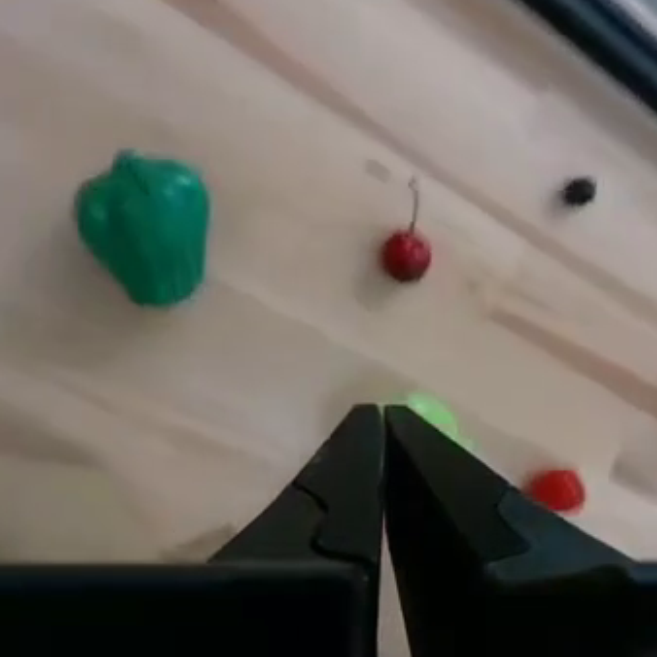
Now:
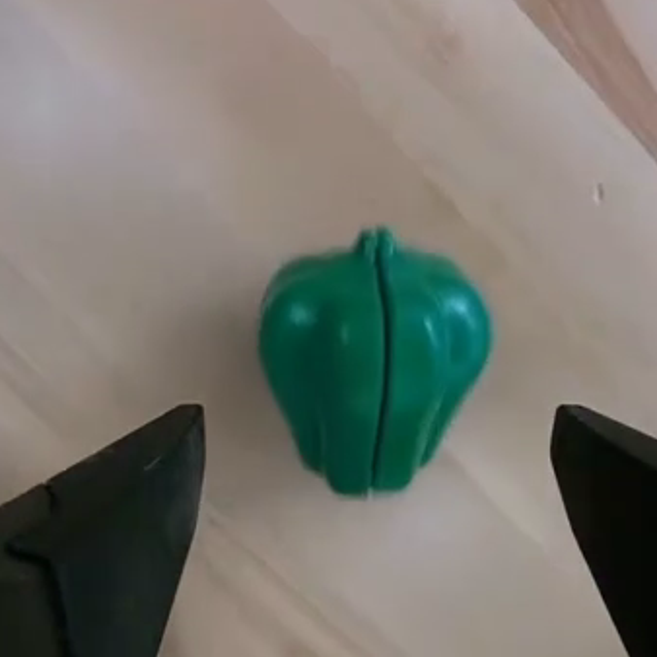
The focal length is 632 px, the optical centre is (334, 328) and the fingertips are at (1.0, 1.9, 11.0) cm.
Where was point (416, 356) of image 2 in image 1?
[168, 210]
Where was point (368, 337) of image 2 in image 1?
[139, 207]
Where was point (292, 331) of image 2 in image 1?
[97, 220]
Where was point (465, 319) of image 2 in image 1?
[189, 184]
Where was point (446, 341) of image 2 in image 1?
[182, 197]
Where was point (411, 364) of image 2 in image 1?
[167, 215]
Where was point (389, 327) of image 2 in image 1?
[149, 199]
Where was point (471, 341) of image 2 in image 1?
[196, 193]
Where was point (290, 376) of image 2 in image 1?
[104, 246]
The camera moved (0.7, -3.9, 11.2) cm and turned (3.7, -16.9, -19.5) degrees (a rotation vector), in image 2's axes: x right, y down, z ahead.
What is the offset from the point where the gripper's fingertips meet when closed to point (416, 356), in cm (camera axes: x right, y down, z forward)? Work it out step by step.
Same point in image 1: (168, 210)
Lens distortion: small
Corrected for the turn = (168, 210) rotated by (-3.7, 16.9, 19.5) degrees = (395, 238)
Disparity in y = 238 - 356 = -118 px
Pixels from centre = 238 - 328 = -90 px
Depth = (focal length × move down - pixels from centre × move ahead) / disparity = (632 × (-3.9) - (-90) × 11.2) / (-118) = (-2464.8 - (-1008)) / (-118) = -1456.8 / (-118) = 12.3 cm
Right of the camera = (x - centre x) × depth / focal length = (416 - 334) × 12.3 / 632 = 1.6 cm
Down from the camera = (y - centre y) × depth / focal length = (356 - 328) × 12.3 / 632 = 0.5 cm
Offset = (right, down, depth) - fingertips = (1.6, 0.5, 12.3) - (1.0, 1.9, 11.0) = (0.6, -1.4, 1.3) cm
Between the fingers? no
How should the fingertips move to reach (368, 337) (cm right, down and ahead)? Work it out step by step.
Same point in image 1: (139, 207)
Lens distortion: small
Corrected for the turn = (139, 207) rotated by (-3.7, 16.9, 19.5) degrees = (371, 227)
Disparity in y = 227 - 337 = -110 px
Pixels from centre = 227 - 328 = -101 px
Depth = (focal length × move down - pixels from centre × move ahead) / disparity = (632 × (-3.9) - (-101) × 11.2) / (-110) = (-2464.8 - (-1131.2)) / (-110) = -1333.6 / (-110) = 12.1 cm
Right of the camera = (x - centre x) × depth / focal length = (368 - 334) × 12.1 / 632 = 0.7 cm
Down from the camera = (y - centre y) × depth / focal length = (337 - 328) × 12.1 / 632 = 0.2 cm
Offset = (right, down, depth) - fingertips = (0.7, 0.2, 12.1) - (1.0, 1.9, 11.0) = (-0.3, -1.7, 1.1) cm
Between the fingers? no
